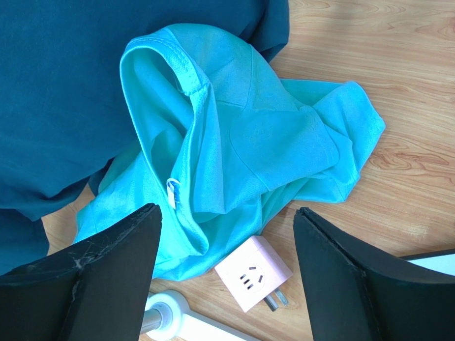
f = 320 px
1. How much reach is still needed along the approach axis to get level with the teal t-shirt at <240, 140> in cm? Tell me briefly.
15.3 centimetres.
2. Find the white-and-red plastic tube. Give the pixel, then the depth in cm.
The camera can't see the white-and-red plastic tube from here.
